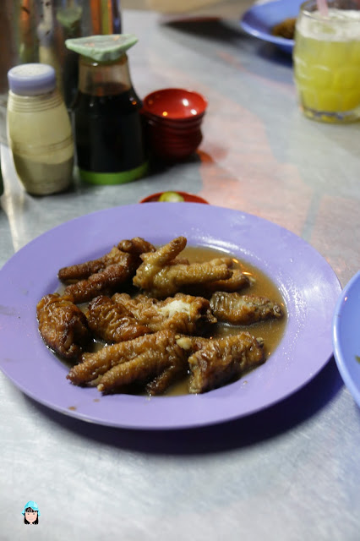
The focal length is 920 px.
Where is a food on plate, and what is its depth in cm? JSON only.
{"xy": [159, 319], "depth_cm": 66.9}
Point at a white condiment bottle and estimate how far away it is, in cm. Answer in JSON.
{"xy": [39, 129], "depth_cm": 80.6}
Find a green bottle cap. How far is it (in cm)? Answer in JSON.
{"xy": [102, 46], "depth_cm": 80.0}
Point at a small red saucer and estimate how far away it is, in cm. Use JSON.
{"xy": [183, 193], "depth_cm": 82.6}
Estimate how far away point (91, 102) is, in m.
0.826
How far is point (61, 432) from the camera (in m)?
0.621
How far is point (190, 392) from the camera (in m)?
0.624
